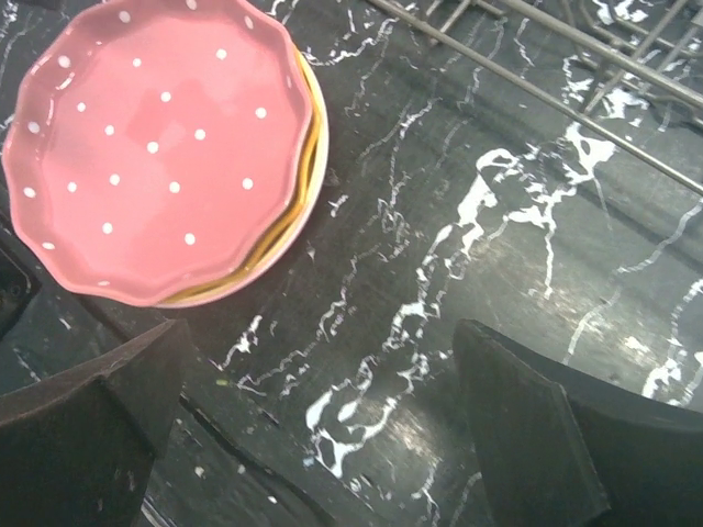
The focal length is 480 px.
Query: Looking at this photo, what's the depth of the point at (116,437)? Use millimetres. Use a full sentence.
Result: The point at (116,437) appears at a camera distance of 96 millimeters.
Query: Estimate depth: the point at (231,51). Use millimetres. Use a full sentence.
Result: From the viewpoint of this photo, the point at (231,51) is 284 millimeters away.
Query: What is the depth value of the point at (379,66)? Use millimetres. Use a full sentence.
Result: The point at (379,66) sits 312 millimeters from the camera.
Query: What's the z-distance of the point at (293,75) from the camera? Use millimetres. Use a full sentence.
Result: The camera's distance to the point at (293,75) comes out to 258 millimeters.
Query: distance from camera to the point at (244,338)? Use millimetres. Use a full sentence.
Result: The z-distance from the camera to the point at (244,338) is 306 millimeters.
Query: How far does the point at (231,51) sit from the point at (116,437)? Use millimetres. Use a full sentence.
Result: The actual distance between the point at (116,437) and the point at (231,51) is close to 251 millimeters.
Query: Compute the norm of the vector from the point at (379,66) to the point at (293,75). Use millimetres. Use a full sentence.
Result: The direct distance between the point at (379,66) and the point at (293,75) works out to 77 millimeters.
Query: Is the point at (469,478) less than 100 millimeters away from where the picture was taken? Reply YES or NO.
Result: NO
